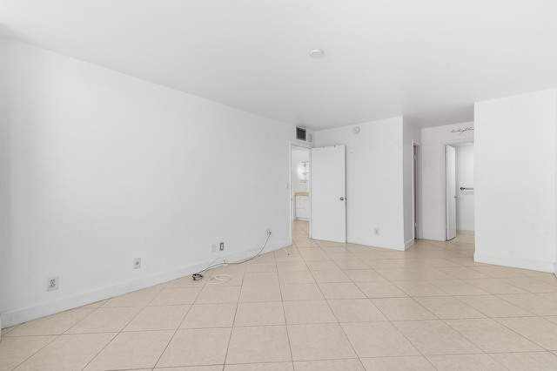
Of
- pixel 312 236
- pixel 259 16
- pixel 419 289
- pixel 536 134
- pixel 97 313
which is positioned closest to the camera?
pixel 259 16

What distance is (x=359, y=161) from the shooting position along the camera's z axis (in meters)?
4.95

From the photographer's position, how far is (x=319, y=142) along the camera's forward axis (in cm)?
556

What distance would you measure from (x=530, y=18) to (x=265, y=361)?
3222mm

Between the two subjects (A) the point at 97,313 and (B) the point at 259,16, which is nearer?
(B) the point at 259,16

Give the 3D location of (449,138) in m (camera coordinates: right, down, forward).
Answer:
(3.64, -0.99, 5.12)

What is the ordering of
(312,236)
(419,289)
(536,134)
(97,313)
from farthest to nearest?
(312,236) > (536,134) > (419,289) > (97,313)

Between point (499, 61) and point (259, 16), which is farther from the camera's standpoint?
point (499, 61)

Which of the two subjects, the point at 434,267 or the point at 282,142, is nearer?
the point at 434,267

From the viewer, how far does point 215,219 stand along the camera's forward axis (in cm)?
361

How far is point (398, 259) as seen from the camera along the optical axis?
395 centimetres

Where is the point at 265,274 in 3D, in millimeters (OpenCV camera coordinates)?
(-185, 1225, 3305)

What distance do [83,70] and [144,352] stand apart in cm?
272

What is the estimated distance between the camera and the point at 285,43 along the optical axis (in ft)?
7.00

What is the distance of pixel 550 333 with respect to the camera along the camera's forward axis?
1.92m

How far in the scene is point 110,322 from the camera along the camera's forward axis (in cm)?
215

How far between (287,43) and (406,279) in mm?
3061

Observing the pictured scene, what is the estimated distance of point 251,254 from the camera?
4102 mm

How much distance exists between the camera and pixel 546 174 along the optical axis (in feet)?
10.8

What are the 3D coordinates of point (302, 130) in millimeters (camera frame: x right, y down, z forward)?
(523, -1207, 5254)

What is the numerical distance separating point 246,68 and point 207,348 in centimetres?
261

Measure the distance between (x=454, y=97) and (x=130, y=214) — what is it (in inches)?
183

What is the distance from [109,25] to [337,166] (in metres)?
4.22
